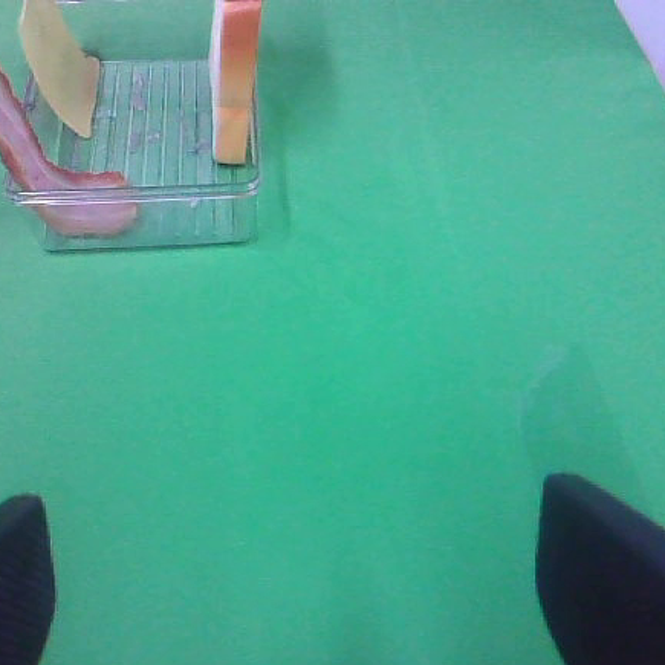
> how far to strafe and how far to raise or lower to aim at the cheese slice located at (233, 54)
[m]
0.019 m left, 0.068 m up
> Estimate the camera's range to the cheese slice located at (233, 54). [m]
0.403 m
